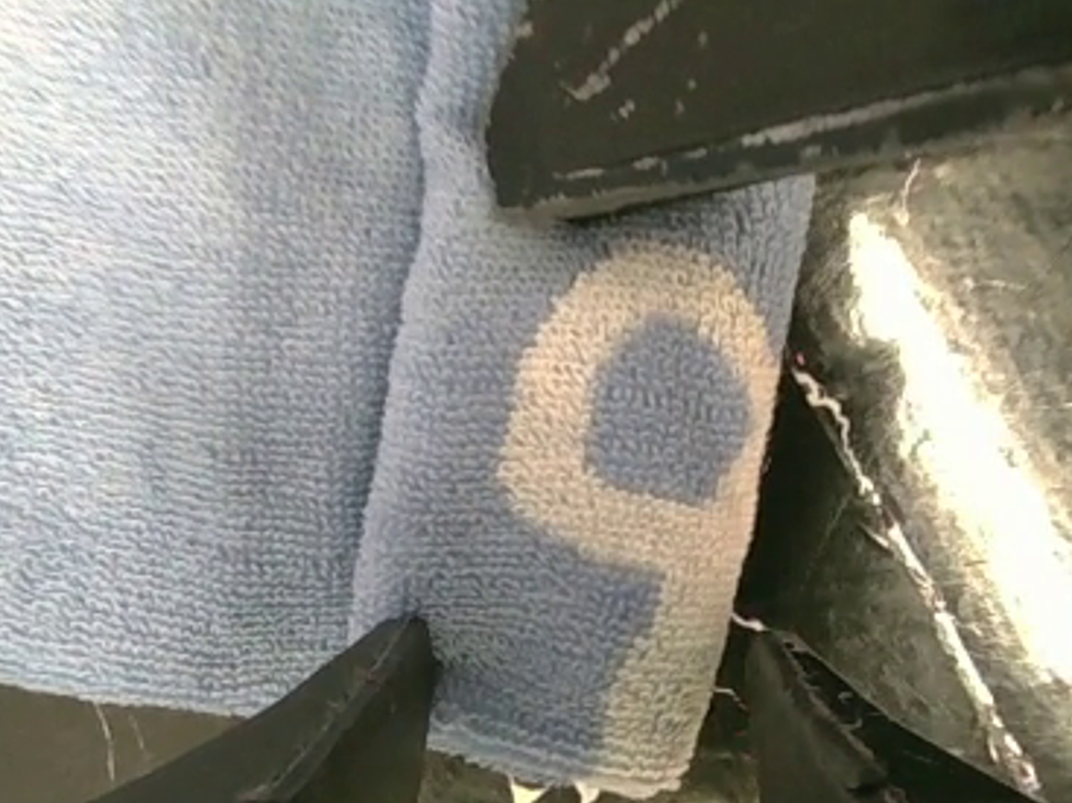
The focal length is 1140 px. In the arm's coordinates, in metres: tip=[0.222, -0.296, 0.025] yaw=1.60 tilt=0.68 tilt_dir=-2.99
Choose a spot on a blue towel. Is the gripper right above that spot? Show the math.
Blue towel: at (118, 354)
Going straight down, the gripper lands at: (585, 666)
Error right in the picture ≈ -0.060 m
Error up in the picture ≈ 0.040 m
Picture right, in the arm's axes = (cos(yaw), sin(yaw)) = (cos(1.60), sin(1.60)) = (-0.029, 1.000)
Picture up, in the arm's axes = (-sin(yaw), cos(yaw)) = (-1.000, -0.029)
Move = error right × picture right + error up × picture up = -0.060 × (-0.029, 1.000) + 0.040 × (-1.000, -0.029) = (-0.038, -0.061) m
New position = tip + move = (0.222, -0.296) + (-0.038, -0.061) = (0.184, -0.357) m
Distance to move = √((-0.038)² + (-0.061)²) = 0.072 m
Lined up (within 0.02 m)? 0.072 ≥ 0.02, so no
